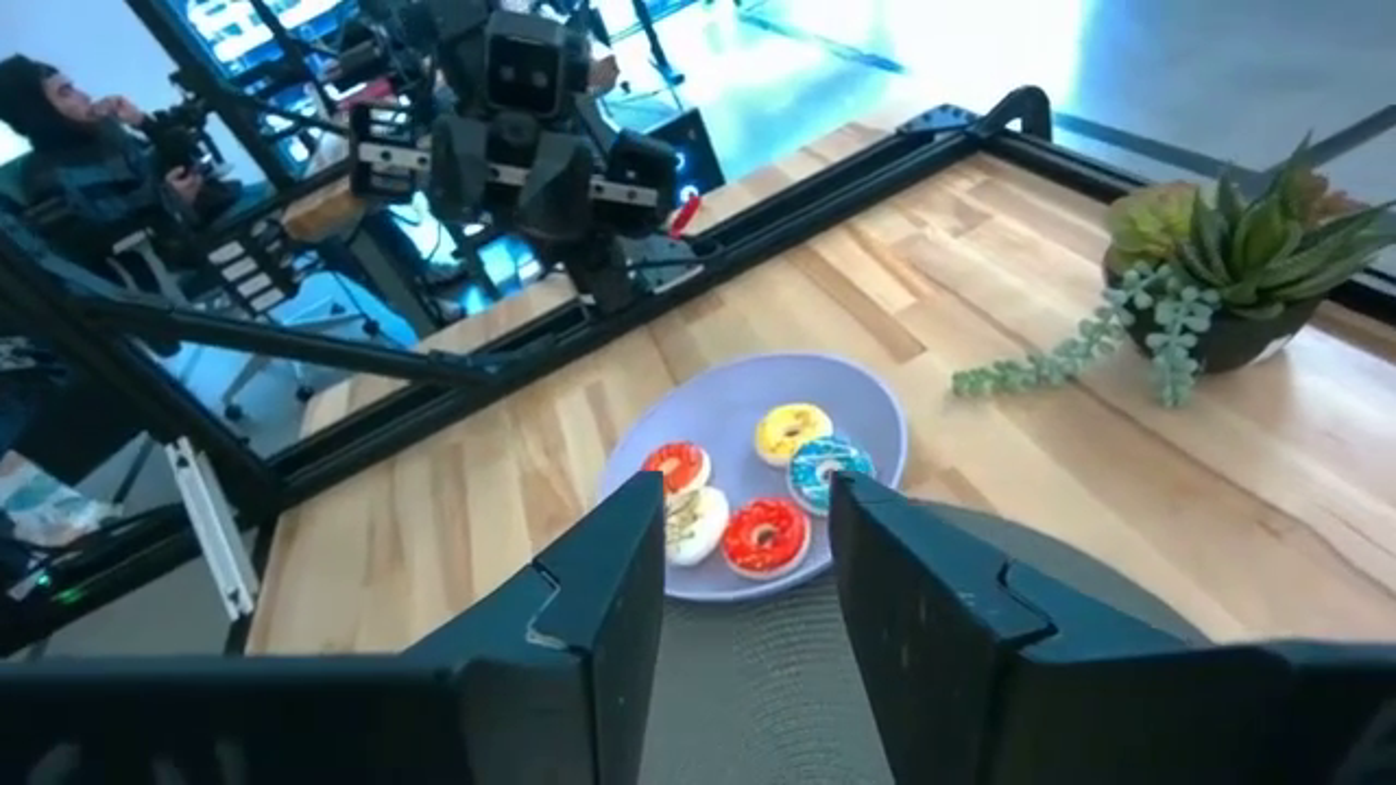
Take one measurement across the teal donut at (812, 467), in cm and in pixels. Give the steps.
Real span ≈ 4.7 cm
Edge pixels: (793, 498), (854, 445)
Apparent span = √((854 − 793)² + (498 − 445)²) = 81 px
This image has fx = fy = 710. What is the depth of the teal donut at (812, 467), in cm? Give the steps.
Distance from the camera = focal length × real span ÷ apparent span = 710 × 4.7 ÷ 81 = 41.2 cm
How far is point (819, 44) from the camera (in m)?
3.898
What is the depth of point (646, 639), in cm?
8.3
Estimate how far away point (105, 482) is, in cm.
291.4
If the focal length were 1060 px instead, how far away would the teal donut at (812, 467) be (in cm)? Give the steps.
Distance from the camera = focal length × real span ÷ apparent span = 1060 × 4.7 ÷ 81 = 61.5 cm
